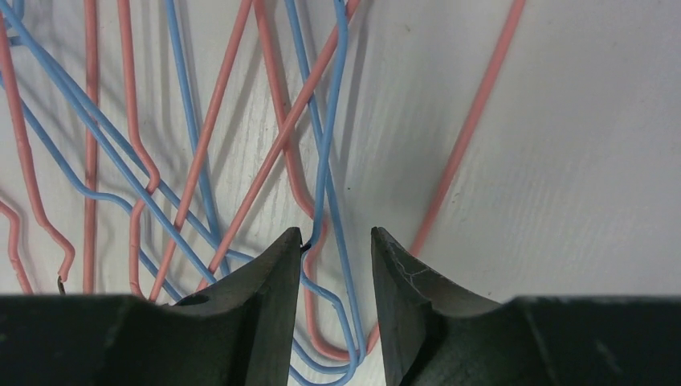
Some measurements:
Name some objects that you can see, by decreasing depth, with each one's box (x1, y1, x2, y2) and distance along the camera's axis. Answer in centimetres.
- blue cable: [0, 75, 182, 302], 17.4 cm
- blue cable: [10, 36, 253, 262], 16.9 cm
- red cable: [83, 0, 99, 294], 16.2 cm
- blue cable: [286, 0, 365, 386], 15.7 cm

